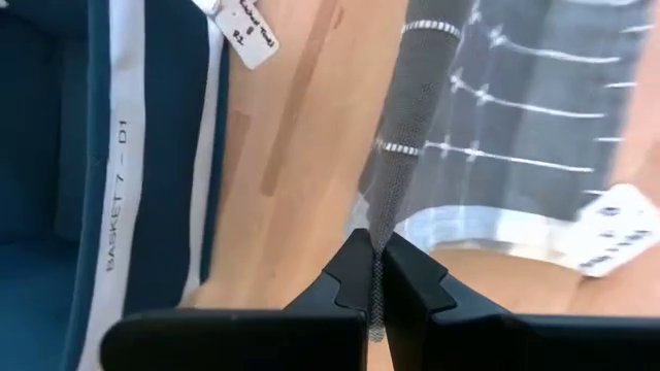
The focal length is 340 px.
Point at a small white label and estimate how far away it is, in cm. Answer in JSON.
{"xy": [241, 24], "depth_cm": 27.7}
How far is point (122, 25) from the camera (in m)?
0.172
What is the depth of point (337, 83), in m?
0.255
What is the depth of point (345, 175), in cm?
25.7
